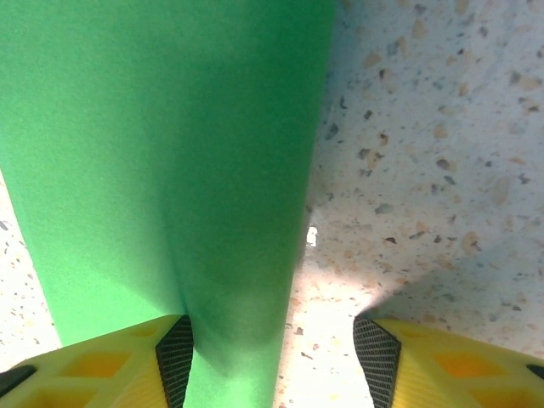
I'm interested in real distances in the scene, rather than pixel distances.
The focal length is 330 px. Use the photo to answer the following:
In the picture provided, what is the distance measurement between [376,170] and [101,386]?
6.5 cm

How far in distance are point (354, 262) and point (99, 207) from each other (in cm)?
6.9

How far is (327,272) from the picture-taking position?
3.34 inches

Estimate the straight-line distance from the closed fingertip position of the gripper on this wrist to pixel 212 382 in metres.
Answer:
0.04

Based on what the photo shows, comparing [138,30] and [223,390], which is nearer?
[138,30]

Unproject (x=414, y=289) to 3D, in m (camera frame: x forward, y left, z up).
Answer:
(0.081, -0.034, -0.020)

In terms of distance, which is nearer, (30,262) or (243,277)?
(243,277)

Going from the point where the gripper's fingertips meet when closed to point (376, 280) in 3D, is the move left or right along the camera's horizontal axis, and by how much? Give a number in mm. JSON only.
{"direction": "right", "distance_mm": 24}

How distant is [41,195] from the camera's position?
96mm

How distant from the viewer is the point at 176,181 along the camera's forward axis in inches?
3.10

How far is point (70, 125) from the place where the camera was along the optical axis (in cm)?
8.1

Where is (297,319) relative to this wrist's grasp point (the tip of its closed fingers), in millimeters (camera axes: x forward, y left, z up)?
(2, -6, 3)

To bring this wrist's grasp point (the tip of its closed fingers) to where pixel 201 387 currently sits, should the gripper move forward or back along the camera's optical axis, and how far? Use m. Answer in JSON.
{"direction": "forward", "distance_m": 0.020}

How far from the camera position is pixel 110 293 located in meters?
0.11

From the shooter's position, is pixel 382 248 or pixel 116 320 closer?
pixel 382 248

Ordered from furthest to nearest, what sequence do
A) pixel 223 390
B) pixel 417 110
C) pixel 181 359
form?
pixel 223 390 → pixel 181 359 → pixel 417 110

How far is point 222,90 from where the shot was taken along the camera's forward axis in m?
0.07

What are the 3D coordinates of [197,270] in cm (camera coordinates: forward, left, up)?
(8.9, 2.0, -1.7)

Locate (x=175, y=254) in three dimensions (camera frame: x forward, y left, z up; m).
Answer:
(0.089, 0.026, -0.013)

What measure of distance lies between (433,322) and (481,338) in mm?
12

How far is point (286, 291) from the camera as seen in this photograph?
88 millimetres

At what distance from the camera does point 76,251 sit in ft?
0.34

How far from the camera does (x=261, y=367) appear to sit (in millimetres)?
103

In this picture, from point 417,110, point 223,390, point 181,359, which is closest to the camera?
point 417,110

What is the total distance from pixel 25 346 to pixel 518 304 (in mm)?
185

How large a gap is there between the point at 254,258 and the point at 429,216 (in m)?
0.04
